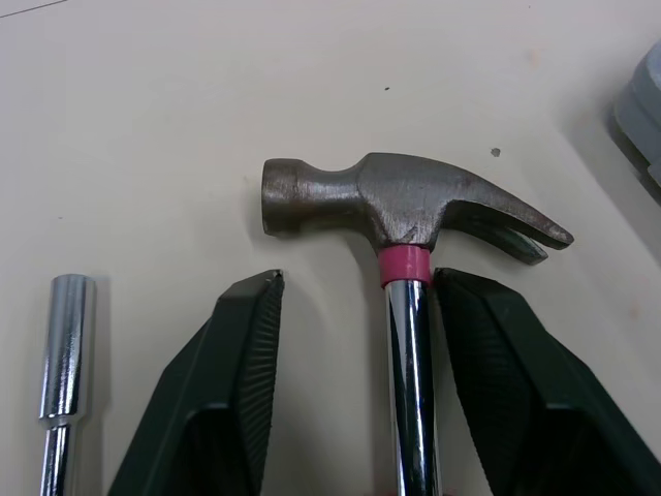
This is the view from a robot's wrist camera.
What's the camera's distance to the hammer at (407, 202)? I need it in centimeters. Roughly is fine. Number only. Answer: 10
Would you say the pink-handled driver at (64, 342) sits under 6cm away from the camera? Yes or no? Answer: no
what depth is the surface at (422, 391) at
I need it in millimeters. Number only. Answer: 84
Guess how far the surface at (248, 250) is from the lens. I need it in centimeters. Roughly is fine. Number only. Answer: 11
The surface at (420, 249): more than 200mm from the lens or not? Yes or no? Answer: no
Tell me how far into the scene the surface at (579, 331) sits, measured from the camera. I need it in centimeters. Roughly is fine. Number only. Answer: 10
